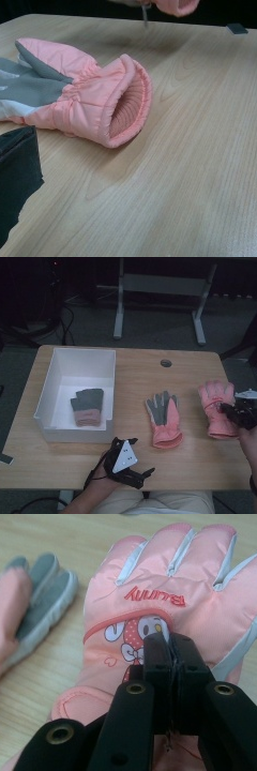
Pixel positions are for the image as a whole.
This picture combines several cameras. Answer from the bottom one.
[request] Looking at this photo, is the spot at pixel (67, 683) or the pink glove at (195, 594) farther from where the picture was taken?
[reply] The more distant is the spot at pixel (67, 683).
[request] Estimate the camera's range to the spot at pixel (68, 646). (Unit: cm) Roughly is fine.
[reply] It's about 24 centimeters away.
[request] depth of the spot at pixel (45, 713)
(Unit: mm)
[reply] Depth: 201 millimeters.
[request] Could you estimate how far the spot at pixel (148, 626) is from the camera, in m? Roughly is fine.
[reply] The spot at pixel (148, 626) sits about 0.12 meters away.
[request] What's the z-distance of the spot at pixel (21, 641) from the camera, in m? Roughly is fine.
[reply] That's 0.21 meters.
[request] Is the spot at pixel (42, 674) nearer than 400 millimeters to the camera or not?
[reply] yes
